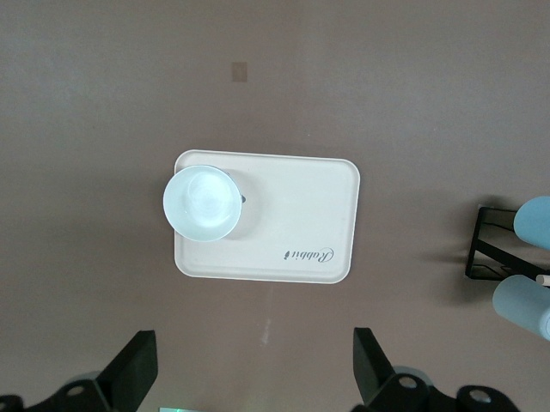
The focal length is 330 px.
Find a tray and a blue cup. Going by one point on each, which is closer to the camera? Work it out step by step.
Tray: at (301, 215), depth ≈ 57.1 cm
Blue cup: at (534, 222), depth ≈ 46.5 cm
Compare the depths: 46.5 < 57.1
Closer to the camera: blue cup
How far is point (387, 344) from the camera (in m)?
0.63
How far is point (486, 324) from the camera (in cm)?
62.3
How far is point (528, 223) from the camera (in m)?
0.47
